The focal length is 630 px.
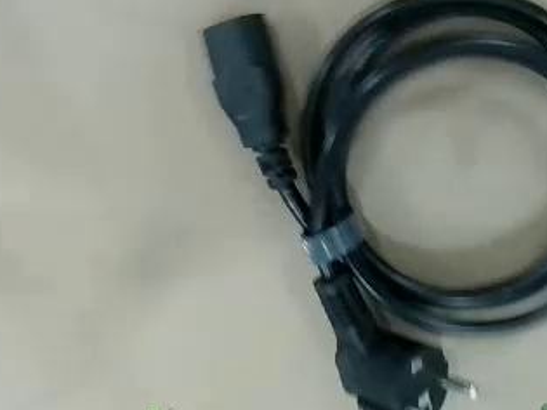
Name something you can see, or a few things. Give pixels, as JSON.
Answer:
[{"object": "small tie", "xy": [329, 249]}]

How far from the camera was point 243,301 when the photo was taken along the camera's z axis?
0.252 m

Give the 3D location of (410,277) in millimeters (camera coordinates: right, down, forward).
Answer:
(54, 28, 242)

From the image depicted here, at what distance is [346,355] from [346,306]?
0.020 m

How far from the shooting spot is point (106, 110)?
0.781 feet

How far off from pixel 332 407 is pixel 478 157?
122 mm

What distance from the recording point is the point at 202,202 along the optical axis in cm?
24.3

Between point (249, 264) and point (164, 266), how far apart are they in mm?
35

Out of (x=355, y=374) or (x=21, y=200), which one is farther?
(x=21, y=200)

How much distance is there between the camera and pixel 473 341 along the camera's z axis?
0.810 feet

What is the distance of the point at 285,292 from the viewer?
0.249 meters

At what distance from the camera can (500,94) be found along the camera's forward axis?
22.2 cm

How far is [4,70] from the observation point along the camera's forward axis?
23.8 cm

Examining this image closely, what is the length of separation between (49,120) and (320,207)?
0.114 m

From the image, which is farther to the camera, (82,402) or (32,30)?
(82,402)

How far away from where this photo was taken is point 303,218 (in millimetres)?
228

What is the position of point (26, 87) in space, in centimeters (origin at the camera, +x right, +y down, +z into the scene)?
(-10.0, -4.8, 23.9)

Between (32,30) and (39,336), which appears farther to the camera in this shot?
(39,336)
